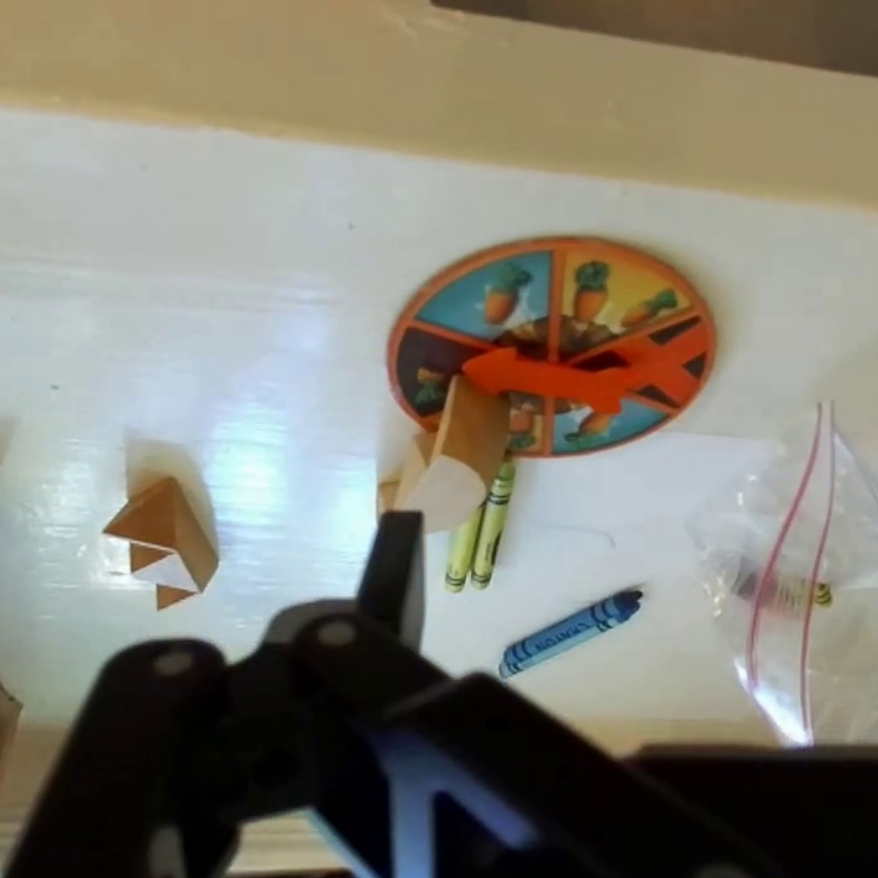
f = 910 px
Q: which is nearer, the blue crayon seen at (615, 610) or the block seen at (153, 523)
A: the block
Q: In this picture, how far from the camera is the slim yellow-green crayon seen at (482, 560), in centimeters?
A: 35.3 centimeters
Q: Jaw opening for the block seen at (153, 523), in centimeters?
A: 2.7 centimeters
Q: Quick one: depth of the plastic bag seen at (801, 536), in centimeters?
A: 35.9 centimeters
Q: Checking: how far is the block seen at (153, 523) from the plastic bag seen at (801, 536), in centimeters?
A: 24.2 centimeters
